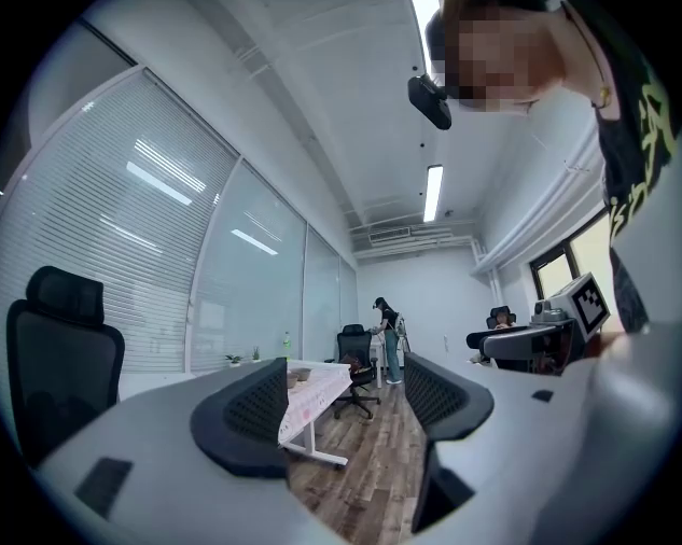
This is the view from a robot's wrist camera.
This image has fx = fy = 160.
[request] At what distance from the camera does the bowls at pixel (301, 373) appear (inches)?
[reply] Estimated at 28.5 inches.
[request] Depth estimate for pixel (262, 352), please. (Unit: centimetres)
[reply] The depth is 111.0 centimetres.
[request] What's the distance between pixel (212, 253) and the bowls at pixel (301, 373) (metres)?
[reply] ~0.875 metres
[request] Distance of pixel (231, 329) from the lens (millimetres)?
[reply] Around 909 millimetres.
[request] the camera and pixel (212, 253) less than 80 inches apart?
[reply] Yes.
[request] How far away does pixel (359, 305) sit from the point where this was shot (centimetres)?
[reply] It's roughly 375.3 centimetres from the lens.
